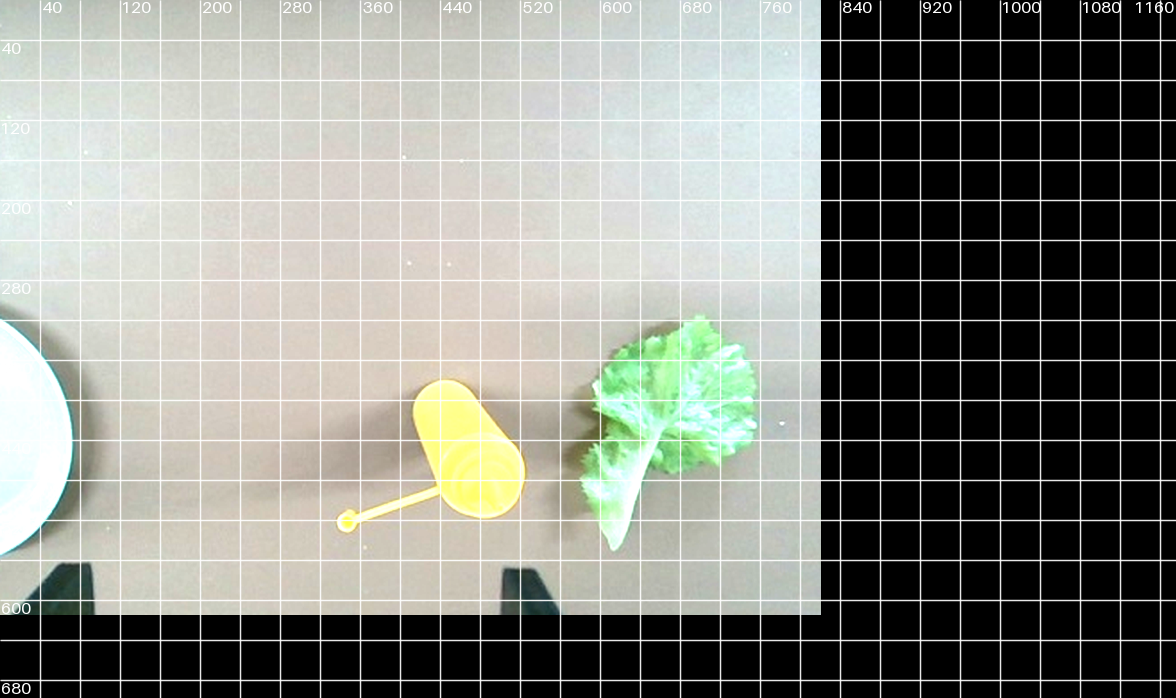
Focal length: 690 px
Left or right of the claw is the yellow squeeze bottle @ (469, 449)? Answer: Right.
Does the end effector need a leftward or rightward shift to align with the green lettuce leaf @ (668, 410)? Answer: Right.
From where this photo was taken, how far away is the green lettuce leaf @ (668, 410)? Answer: 49.7 cm.
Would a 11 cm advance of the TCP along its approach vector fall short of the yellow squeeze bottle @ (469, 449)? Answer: Yes.
